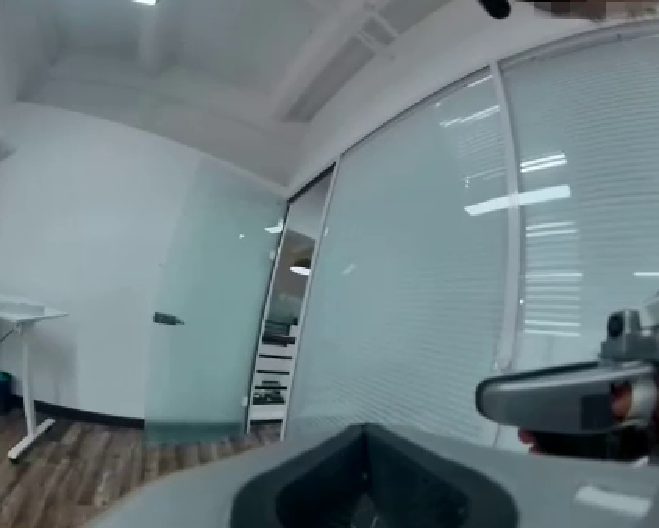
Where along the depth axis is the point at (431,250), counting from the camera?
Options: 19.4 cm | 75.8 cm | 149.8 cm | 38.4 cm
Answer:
75.8 cm
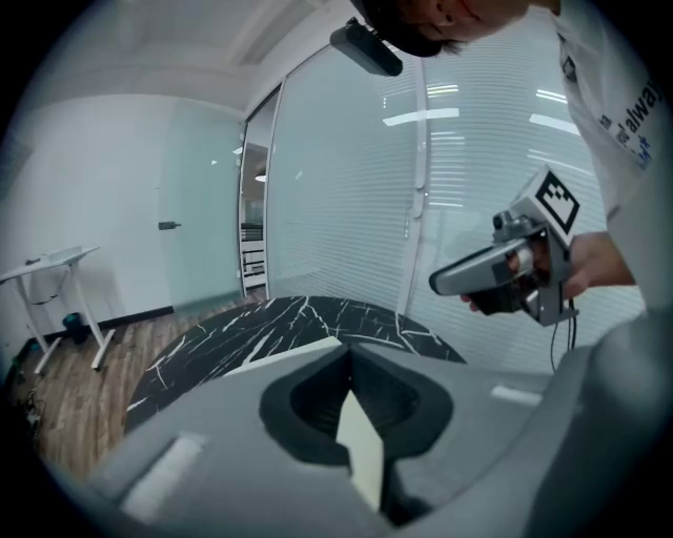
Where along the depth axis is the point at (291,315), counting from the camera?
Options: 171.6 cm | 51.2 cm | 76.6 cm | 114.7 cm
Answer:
51.2 cm
